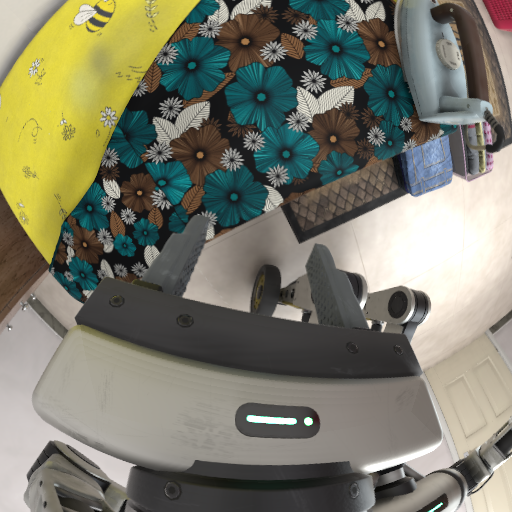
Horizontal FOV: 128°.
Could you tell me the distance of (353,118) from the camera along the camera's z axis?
10.63 inches

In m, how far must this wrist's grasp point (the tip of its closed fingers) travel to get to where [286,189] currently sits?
0.203

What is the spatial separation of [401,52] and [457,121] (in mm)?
134

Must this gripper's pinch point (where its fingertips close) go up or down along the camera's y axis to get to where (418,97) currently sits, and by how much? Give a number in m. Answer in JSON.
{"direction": "up", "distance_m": 0.221}

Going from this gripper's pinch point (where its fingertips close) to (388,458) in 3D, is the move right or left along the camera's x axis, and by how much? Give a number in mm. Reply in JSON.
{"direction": "right", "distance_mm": 29}

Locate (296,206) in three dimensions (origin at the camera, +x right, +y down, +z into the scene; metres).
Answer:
(0.136, -0.167, 0.754)

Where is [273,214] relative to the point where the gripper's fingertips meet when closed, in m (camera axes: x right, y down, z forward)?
(0.057, -0.133, 0.623)

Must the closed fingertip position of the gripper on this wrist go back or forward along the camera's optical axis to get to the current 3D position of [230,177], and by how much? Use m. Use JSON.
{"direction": "forward", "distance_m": 0.166}

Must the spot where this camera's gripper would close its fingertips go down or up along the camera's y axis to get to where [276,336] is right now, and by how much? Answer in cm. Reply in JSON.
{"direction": "down", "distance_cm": 3.1}

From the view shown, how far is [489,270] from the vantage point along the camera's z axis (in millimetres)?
952

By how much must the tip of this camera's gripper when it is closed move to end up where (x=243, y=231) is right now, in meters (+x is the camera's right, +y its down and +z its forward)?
(-0.047, -0.077, 0.655)

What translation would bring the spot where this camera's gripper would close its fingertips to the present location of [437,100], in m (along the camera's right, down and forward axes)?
(0.248, -0.206, 0.042)

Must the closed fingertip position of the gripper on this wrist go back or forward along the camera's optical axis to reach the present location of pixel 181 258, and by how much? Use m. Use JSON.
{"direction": "back", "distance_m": 0.052}

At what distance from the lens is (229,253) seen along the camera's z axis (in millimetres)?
854

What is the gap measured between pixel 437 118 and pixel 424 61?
0.086 m

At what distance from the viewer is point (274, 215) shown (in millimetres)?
777

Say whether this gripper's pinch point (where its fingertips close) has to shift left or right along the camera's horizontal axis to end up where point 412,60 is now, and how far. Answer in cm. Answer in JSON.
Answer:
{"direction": "right", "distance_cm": 22.0}

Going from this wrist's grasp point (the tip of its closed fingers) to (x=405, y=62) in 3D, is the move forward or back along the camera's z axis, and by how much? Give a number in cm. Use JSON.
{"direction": "forward", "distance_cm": 4.8}

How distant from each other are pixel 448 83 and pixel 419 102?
0.201 feet

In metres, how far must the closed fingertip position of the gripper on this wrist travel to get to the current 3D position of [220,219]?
0.214
